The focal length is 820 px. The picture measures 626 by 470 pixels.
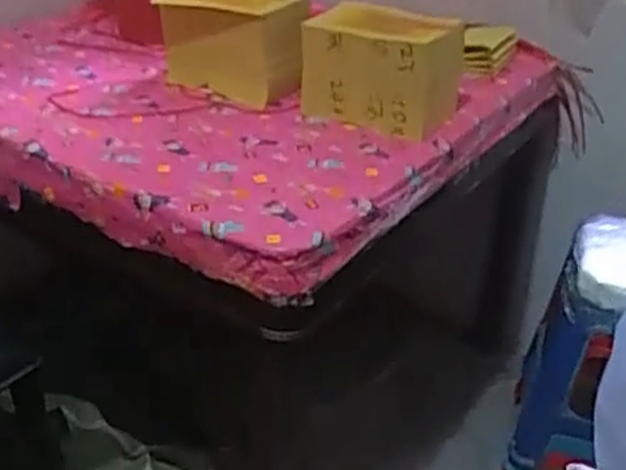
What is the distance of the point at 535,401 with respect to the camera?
1759 mm

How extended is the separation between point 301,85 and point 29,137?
0.489 m

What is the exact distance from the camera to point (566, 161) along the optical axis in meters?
2.060

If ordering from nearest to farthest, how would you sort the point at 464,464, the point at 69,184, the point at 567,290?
the point at 69,184, the point at 567,290, the point at 464,464

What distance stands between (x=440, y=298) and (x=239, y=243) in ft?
3.551

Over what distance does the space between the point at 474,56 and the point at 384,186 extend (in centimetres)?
60.1

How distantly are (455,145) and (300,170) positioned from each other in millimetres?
320

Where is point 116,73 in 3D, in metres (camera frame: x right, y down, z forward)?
(-0.381, -0.313, 1.597)

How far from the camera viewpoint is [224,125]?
1.420 meters

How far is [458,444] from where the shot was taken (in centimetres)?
203.8

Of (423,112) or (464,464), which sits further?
(464,464)

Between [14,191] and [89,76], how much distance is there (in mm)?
343

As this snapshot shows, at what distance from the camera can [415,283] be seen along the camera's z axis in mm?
2057

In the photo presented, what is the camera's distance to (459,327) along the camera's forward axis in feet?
7.028

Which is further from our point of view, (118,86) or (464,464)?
(464,464)

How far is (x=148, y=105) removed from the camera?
4.894 ft

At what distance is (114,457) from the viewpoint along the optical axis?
5.659ft

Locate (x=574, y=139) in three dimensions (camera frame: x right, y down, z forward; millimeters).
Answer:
(631, -232, 1976)

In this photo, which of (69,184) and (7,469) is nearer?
(69,184)

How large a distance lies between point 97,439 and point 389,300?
774 millimetres

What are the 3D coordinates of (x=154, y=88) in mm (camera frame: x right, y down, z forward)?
(-290, -269, 1505)

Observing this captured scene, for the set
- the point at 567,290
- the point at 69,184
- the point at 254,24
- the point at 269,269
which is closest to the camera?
the point at 269,269

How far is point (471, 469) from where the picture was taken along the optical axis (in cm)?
192.0
